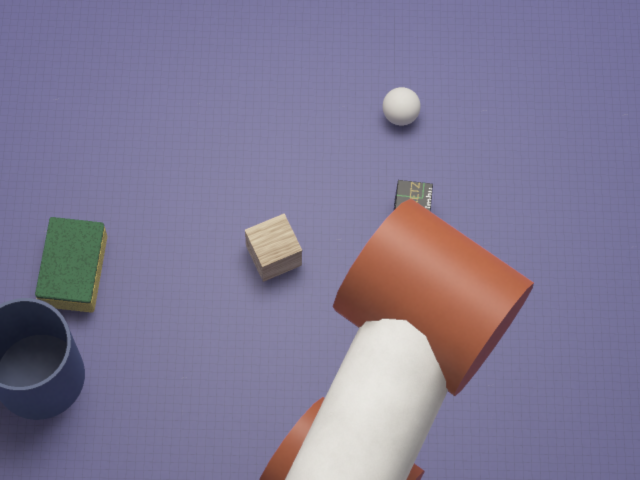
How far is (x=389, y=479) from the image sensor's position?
101.0 centimetres

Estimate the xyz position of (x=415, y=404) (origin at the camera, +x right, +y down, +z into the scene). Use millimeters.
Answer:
(66, 113, 1015)

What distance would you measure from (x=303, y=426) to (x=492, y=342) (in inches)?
9.63

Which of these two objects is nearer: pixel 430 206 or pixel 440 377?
pixel 440 377

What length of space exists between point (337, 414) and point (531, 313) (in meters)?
0.519

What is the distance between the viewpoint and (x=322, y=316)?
4.874 ft

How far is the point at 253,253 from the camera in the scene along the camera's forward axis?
1480 mm

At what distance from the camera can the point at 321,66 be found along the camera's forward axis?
1590 mm

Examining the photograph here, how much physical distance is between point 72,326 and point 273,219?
227 millimetres

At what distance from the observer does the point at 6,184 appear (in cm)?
153.1

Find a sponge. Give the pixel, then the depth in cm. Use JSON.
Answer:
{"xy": [71, 264], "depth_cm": 146.4}

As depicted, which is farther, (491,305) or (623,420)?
(623,420)

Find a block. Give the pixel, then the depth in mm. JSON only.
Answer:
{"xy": [273, 247], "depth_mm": 1466}

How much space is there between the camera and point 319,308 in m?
1.489

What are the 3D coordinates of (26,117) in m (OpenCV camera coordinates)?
(-0.309, -0.129, 1.560)

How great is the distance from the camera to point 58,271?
146.1 centimetres

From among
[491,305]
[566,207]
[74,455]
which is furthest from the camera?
[566,207]

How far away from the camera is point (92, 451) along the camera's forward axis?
4.691 ft

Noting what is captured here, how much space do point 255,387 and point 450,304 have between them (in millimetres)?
483
